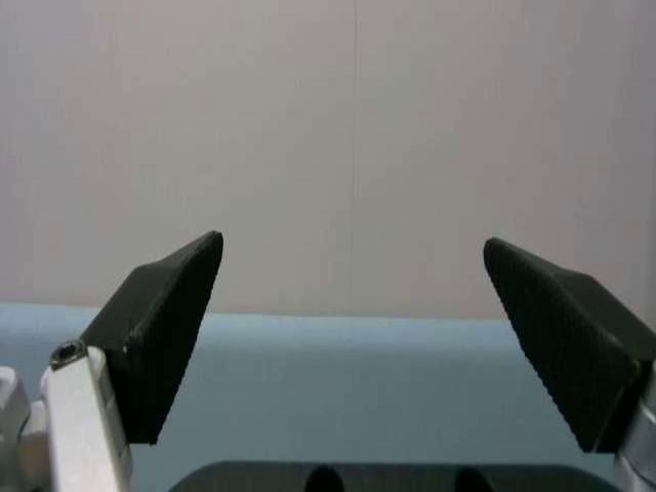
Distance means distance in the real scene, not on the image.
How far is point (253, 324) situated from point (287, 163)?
0.973ft

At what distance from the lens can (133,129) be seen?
2.629 feet

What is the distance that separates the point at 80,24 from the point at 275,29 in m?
0.47

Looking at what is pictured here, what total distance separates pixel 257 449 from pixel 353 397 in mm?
217

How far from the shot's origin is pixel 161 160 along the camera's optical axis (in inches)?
31.67

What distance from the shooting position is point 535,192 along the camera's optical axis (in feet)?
2.59

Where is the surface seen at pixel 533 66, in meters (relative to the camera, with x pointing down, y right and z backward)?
(-0.322, 0.491, -0.772)

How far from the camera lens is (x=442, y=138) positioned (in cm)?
78.9

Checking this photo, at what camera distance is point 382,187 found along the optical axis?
800 millimetres

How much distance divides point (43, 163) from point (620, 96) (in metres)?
1.39

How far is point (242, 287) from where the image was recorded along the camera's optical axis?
819 mm

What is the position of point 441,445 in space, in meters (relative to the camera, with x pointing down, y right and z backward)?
(0.300, 0.237, -0.672)

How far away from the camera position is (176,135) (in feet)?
2.63

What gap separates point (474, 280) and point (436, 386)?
246mm

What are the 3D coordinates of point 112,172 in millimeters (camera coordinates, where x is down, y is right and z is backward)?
(-139, -520, -806)

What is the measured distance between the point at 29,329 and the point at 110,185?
29.1cm

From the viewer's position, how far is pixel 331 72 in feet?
2.59

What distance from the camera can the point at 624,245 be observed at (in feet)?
2.59
